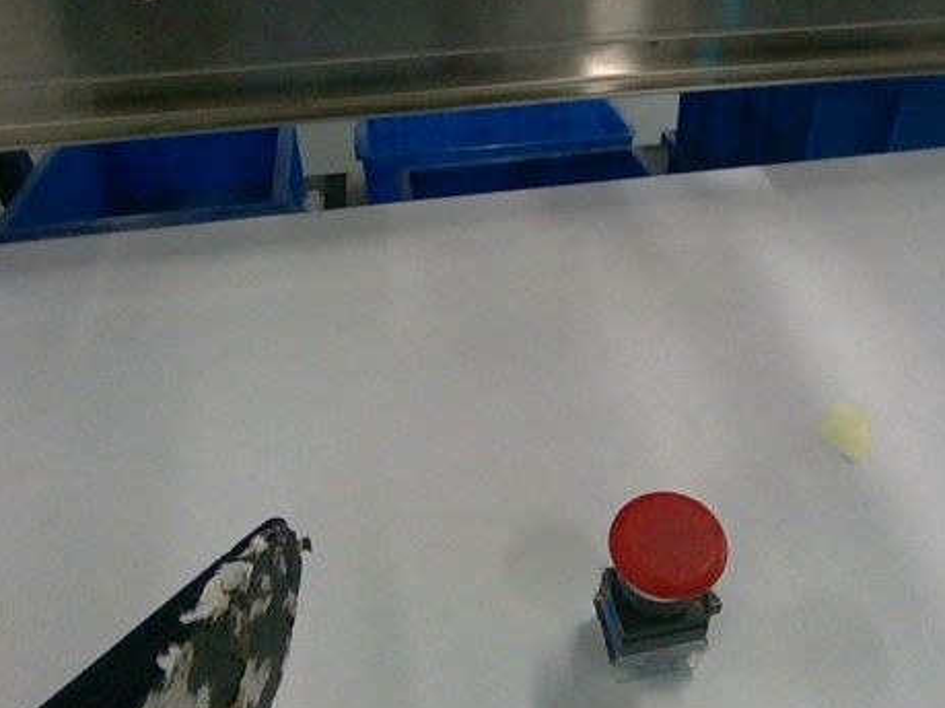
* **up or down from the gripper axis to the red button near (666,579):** down
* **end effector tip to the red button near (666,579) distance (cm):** 16
